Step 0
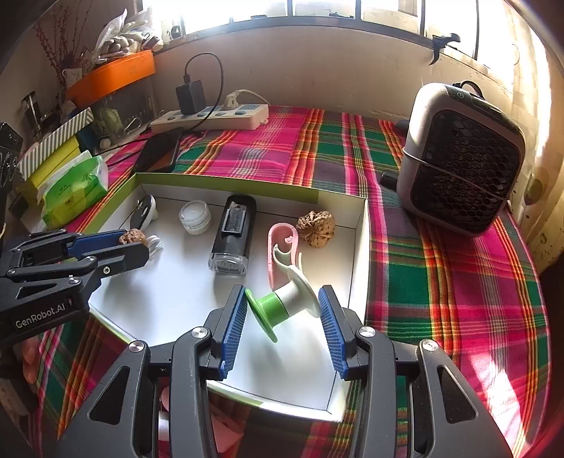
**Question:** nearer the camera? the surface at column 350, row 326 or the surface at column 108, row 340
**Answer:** the surface at column 350, row 326

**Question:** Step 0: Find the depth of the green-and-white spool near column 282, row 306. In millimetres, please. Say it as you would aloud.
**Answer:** one hundred seven millimetres

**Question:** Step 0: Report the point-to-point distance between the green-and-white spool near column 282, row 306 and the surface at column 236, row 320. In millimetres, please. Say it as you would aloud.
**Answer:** twenty-five millimetres

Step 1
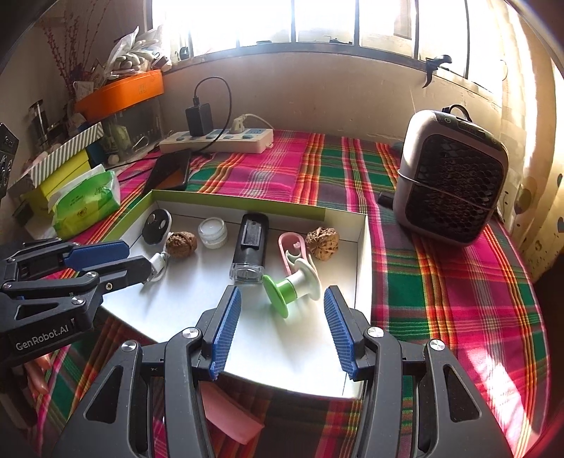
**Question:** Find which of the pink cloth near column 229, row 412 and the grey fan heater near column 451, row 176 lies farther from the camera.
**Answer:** the grey fan heater

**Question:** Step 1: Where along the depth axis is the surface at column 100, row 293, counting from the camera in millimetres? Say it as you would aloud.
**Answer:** eighty-nine millimetres

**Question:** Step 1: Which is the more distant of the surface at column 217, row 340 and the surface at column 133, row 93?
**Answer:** the surface at column 133, row 93

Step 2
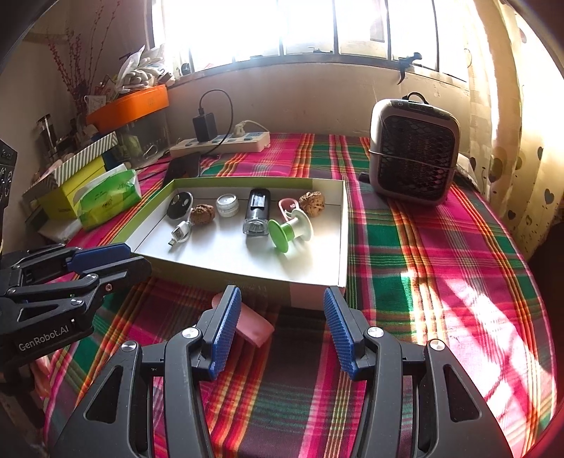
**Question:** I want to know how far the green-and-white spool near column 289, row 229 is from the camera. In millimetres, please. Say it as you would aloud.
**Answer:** one hundred ninety-eight millimetres

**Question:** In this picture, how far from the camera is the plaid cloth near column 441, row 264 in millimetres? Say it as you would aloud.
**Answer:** one hundred seventy-seven millimetres

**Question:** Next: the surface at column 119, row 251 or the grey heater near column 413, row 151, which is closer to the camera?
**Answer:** the surface at column 119, row 251

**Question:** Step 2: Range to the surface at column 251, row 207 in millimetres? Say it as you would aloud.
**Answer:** two hundred thirty-one millimetres

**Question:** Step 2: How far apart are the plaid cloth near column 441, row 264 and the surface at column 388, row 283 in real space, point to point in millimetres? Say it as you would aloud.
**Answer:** seventy-one millimetres

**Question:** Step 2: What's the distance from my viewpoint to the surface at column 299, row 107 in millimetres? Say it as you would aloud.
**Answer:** five hundred millimetres

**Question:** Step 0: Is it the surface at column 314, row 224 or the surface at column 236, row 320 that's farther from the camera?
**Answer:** the surface at column 314, row 224

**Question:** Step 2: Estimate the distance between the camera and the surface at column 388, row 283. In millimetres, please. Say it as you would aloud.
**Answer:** one hundred seventy-one millimetres

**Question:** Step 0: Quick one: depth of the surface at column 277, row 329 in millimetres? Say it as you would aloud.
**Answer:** one hundred thirty millimetres

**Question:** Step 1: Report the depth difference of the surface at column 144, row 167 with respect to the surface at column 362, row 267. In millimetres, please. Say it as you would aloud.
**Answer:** two hundred fourteen millimetres

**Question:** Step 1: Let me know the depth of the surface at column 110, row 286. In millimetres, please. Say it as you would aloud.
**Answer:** ninety-eight millimetres

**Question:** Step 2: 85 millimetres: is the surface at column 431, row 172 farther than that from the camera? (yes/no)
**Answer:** yes

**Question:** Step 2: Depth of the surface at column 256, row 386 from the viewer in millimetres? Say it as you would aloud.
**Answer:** one hundred twenty-one millimetres

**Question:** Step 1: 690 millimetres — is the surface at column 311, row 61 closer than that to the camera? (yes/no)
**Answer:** yes

